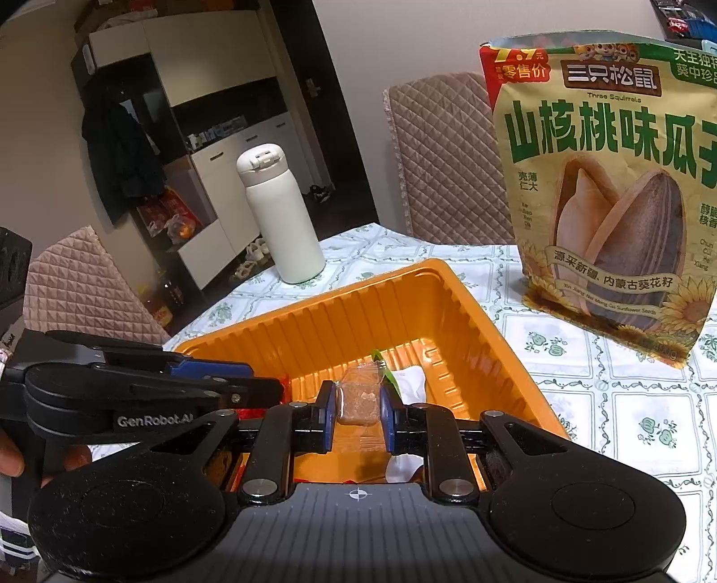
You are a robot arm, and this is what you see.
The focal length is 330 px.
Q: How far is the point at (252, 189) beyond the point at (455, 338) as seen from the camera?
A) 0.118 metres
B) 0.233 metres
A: A
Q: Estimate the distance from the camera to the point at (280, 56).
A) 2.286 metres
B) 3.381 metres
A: A
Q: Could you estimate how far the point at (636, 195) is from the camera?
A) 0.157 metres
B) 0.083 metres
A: A
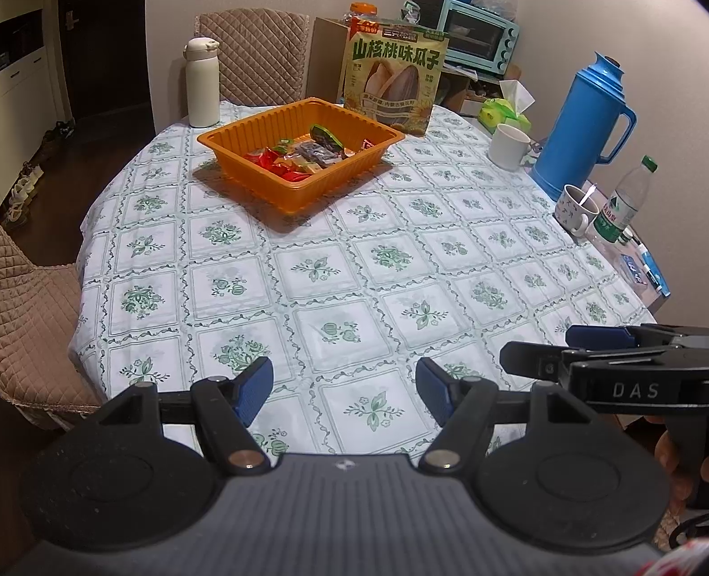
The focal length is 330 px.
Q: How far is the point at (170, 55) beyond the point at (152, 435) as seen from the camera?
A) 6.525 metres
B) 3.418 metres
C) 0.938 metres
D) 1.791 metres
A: C
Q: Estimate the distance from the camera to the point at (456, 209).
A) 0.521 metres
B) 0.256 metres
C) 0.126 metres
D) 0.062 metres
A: A
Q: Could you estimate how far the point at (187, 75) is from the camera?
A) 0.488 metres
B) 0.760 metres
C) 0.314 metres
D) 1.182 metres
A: A
